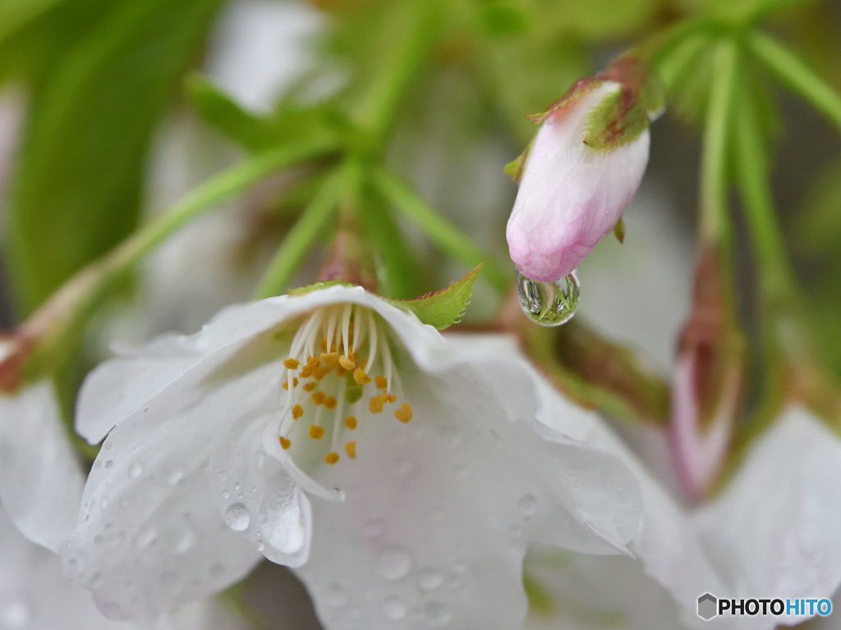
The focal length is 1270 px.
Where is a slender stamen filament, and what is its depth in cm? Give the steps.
Position in the image: (337, 375)
Endpoints: (323, 458), (355, 304)
Size in the image = √((355 − 323)² + (458 − 304)²) = 157 px
Actual size ≈ 1.1 cm
Depth = focal length × actual size / size in the image = 1270 × 1.1 / 157 = 8.9 cm
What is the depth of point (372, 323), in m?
0.09
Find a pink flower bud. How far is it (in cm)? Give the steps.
Position in the image: (576, 177)
Endpoints: (530, 276), (622, 83)
Size in the image = √((622 − 530)² + (276 − 83)²) = 214 px
Actual size ≈ 1.2 cm
Depth = focal length × actual size / size in the image = 1270 × 1.2 / 214 = 7.1 cm
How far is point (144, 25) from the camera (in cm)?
12.1
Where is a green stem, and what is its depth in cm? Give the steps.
Position in the image: (140, 244)
Endpoints: (26, 335), (321, 141)
Size in the image = √((321 − 26)² + (335 − 141)²) = 353 px
Actual size ≈ 2.5 cm
Depth = focal length × actual size / size in the image = 1270 × 2.5 / 353 = 9.0 cm
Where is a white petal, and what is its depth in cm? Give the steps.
Position in the image: (175, 360)
Endpoints: (76, 413), (359, 289)
Size in the image = √((359 − 76)² + (413 − 289)²) = 309 px
Actual size ≈ 1.8 cm
Depth = focal length × actual size / size in the image = 1270 × 1.8 / 309 = 7.4 cm
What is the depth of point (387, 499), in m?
0.08
